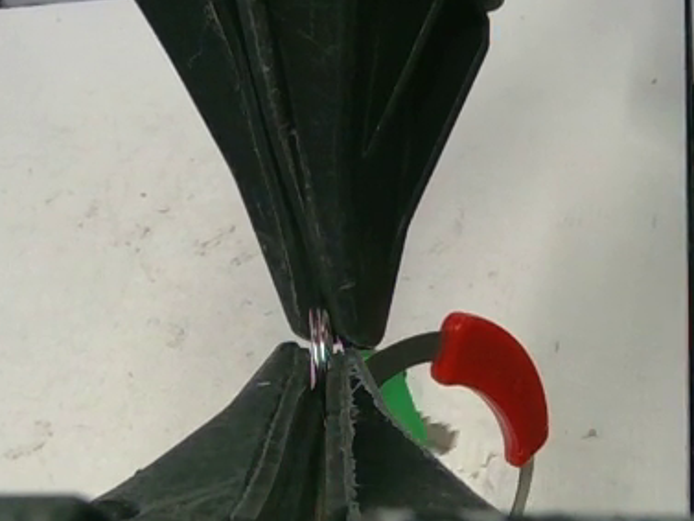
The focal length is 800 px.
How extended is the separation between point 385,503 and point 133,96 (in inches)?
24.13

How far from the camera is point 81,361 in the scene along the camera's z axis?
0.430 metres

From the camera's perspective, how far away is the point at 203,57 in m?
0.149

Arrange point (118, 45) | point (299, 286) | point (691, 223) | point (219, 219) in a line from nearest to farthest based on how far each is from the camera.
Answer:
1. point (299, 286)
2. point (691, 223)
3. point (219, 219)
4. point (118, 45)

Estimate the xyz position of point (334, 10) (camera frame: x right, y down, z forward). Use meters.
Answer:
(-0.002, -0.042, 0.134)

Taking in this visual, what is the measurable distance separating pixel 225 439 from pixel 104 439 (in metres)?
0.314

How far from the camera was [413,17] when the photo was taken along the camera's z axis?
0.509 ft

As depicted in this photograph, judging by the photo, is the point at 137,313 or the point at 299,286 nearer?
the point at 299,286

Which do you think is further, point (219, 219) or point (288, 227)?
point (219, 219)

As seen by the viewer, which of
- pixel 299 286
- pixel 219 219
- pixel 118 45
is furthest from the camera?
pixel 118 45

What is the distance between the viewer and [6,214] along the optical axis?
0.557 meters

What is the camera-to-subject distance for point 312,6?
136 mm

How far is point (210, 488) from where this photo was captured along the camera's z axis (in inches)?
3.18

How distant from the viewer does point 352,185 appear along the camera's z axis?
0.150 metres

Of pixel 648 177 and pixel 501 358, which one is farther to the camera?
pixel 648 177

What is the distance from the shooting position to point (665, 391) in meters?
0.338

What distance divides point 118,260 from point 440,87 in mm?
354

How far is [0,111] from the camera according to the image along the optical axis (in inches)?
26.68

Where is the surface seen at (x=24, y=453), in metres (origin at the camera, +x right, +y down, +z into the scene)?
(-0.158, 0.095, 0.390)

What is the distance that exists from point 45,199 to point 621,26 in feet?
1.390

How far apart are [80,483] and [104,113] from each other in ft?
1.152

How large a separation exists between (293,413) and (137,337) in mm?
345

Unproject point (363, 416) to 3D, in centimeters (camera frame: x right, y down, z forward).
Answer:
(0.2, 2.0, 10.4)
